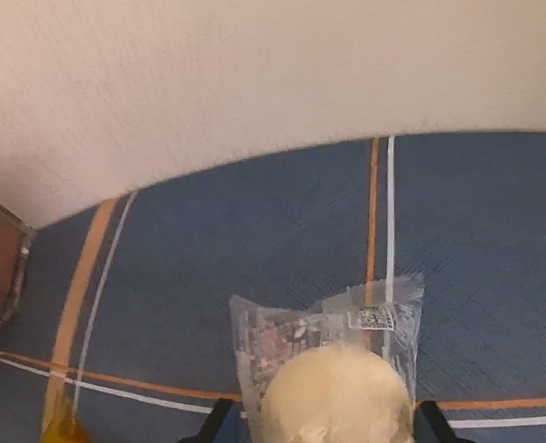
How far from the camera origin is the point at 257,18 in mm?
165

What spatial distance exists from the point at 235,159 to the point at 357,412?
0.633 feet

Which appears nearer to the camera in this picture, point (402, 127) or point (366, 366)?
point (366, 366)

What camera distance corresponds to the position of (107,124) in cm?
23.4

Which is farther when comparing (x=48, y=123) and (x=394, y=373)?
(x=48, y=123)

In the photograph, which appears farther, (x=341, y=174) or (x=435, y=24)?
(x=341, y=174)

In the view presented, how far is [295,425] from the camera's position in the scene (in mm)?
94

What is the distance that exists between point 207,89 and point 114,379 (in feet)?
0.603

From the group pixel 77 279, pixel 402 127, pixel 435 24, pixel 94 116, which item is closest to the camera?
pixel 435 24

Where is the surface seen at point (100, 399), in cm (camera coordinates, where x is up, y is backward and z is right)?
(-10.3, -18.5, -11.4)

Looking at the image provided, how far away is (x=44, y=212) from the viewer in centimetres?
32.7

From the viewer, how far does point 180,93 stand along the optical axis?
0.689 ft

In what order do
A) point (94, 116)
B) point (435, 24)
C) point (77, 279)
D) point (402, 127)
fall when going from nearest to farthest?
point (435, 24)
point (402, 127)
point (94, 116)
point (77, 279)

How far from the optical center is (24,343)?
254mm

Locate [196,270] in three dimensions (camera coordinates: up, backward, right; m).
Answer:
(-0.027, -0.207, -0.046)

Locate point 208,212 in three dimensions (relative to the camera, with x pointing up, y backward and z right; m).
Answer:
(0.007, -0.231, -0.042)

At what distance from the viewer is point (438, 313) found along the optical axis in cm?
13.9

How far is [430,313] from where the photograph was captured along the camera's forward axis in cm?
14.1

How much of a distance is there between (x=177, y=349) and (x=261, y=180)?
11.5 centimetres

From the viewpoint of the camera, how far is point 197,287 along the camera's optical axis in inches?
7.85

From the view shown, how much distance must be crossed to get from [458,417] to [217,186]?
19.9 cm

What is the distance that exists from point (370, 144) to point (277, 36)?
0.087 meters

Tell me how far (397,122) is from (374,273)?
98 mm
